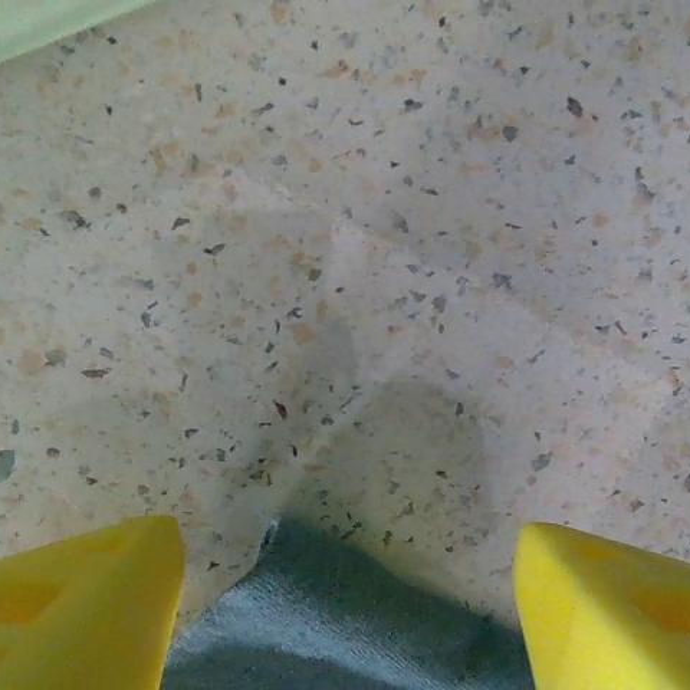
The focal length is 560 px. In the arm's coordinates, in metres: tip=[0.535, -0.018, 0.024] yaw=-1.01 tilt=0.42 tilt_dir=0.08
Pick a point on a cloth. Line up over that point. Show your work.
Cloth: pixel (318, 618)
Spot straight below the gripper: (337, 527)
Offset right in the picture ≈ -0.004 m
Offset up in the picture ≈ -0.018 m
Picture right, in the arm's axes = (cos(yaw), sin(yaw)) = (cos(-1.01), sin(-1.01)) = (0.532, -0.847)
Picture up, in the arm's axes = (-sin(yaw), cos(yaw)) = (0.847, 0.532)
Move = offset right × picture right + offset up × picture up = -0.004 × (0.532, -0.847) + (-0.018) × (0.847, 0.532) = (-0.017, -0.006) m
Target = tip + move = (0.535, -0.018) + (-0.017, -0.006) = (0.518, -0.024) m
Distance to move = √((-0.017)² + (-0.006)²) = 0.018 m
Lined up to begin with (within 0.02 m)? 0.018 < 0.02, so yes
